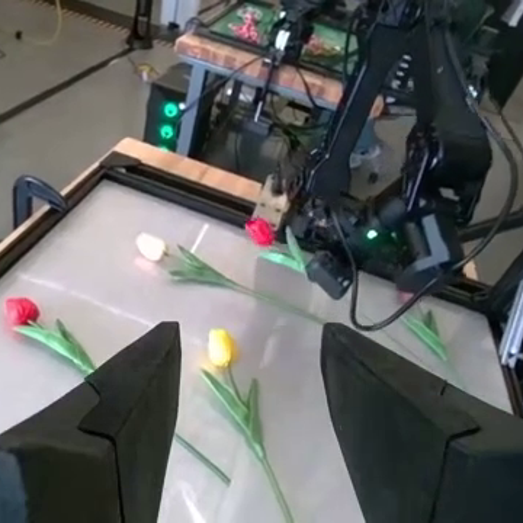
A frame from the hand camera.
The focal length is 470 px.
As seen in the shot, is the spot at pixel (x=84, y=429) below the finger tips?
Yes.

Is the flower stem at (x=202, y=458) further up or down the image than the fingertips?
The flower stem at (x=202, y=458) is further down in the image.

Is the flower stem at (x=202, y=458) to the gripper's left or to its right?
The flower stem at (x=202, y=458)? left.

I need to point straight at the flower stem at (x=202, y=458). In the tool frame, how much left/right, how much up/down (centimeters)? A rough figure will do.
It's 2cm left and 31cm down in the gripper's frame.

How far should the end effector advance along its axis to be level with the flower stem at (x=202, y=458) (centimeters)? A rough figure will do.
Around 30cm forward.

